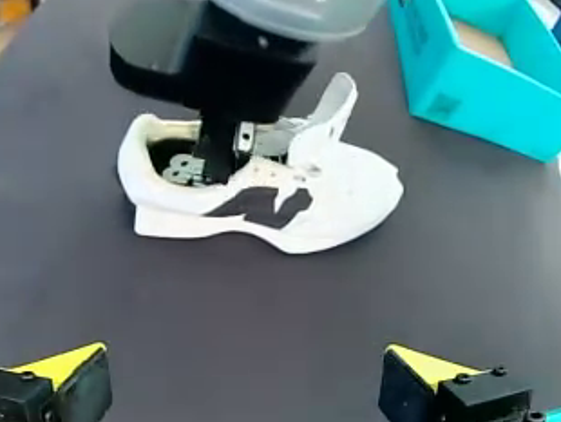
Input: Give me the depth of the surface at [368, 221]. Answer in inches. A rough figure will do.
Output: 15 in
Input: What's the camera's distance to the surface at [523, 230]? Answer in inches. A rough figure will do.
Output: 19 in
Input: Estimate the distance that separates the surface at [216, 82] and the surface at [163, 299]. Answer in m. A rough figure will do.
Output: 0.23 m
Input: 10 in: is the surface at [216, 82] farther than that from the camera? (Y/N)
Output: N
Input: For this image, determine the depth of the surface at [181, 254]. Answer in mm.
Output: 368 mm
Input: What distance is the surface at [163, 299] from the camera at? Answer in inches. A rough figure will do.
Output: 14 in
